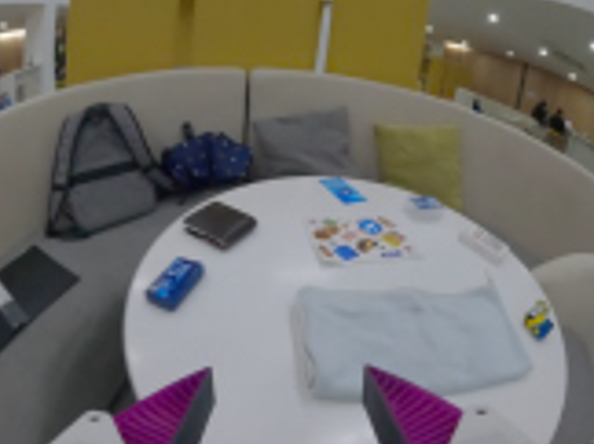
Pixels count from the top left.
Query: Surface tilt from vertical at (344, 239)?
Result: 89 deg
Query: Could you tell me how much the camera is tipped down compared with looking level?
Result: 31 deg
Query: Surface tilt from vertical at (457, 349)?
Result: 88 deg
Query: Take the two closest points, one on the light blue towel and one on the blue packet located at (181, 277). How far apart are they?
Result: 15.6 cm
